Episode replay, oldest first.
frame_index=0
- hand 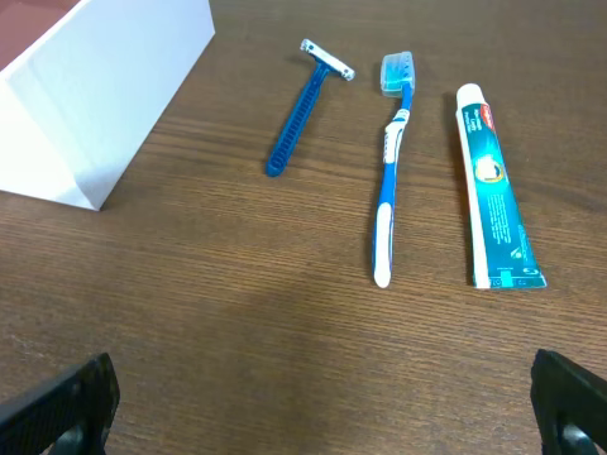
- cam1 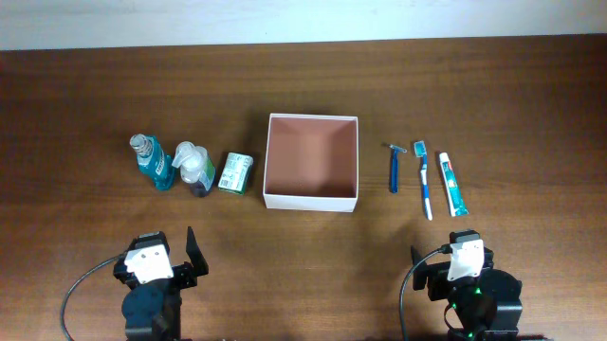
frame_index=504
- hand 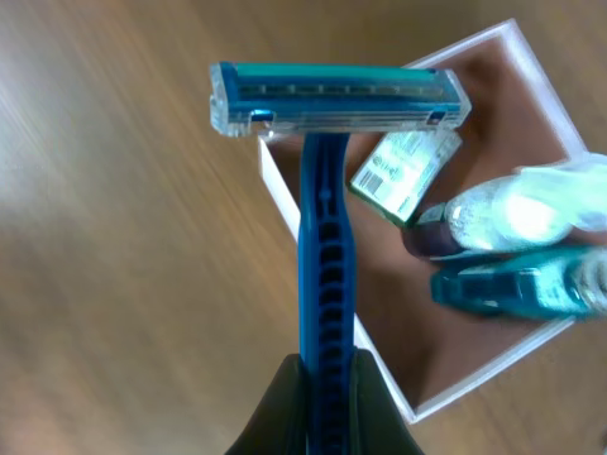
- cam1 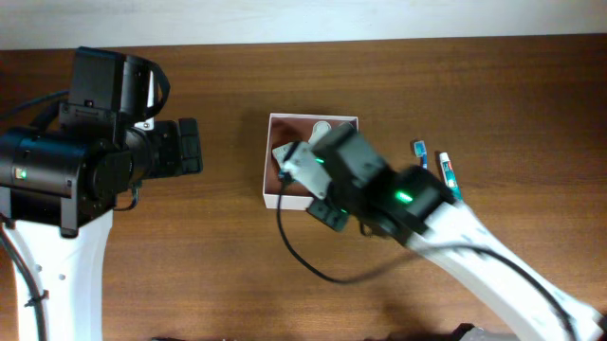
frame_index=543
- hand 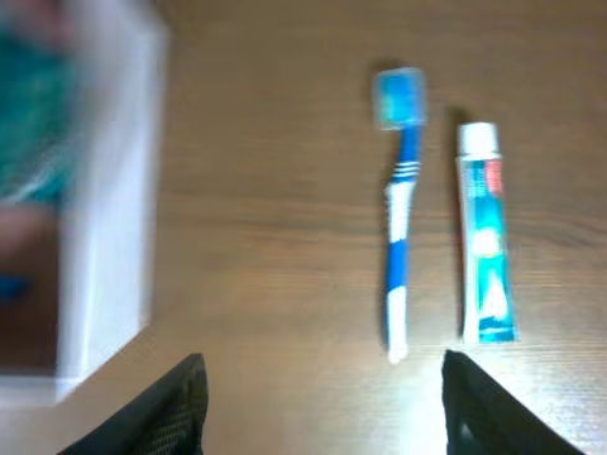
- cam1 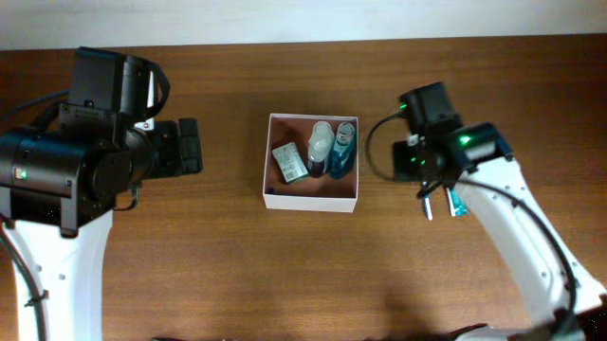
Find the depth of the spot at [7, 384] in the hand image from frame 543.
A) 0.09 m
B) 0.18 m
B
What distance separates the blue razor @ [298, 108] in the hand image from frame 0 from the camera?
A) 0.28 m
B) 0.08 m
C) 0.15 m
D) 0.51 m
A
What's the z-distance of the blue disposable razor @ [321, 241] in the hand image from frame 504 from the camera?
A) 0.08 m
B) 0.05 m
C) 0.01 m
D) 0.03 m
A
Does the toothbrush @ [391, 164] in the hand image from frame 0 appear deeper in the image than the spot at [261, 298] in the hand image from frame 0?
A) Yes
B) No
A
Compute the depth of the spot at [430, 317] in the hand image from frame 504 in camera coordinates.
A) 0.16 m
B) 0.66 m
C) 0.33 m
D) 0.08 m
C
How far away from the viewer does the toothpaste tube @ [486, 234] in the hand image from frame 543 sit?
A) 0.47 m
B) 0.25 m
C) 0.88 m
B
